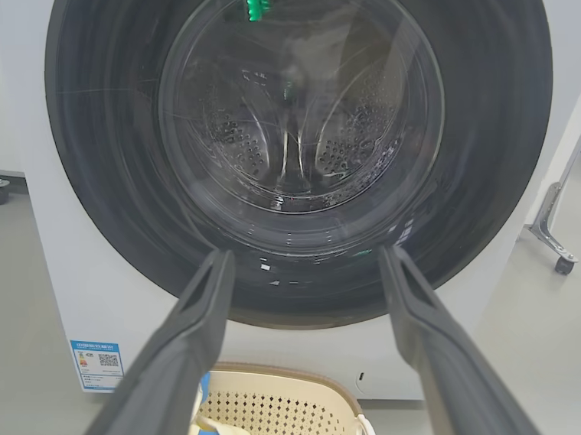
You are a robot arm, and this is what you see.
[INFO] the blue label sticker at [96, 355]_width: 66 millimetres.
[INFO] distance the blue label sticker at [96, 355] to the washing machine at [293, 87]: 457 millimetres.
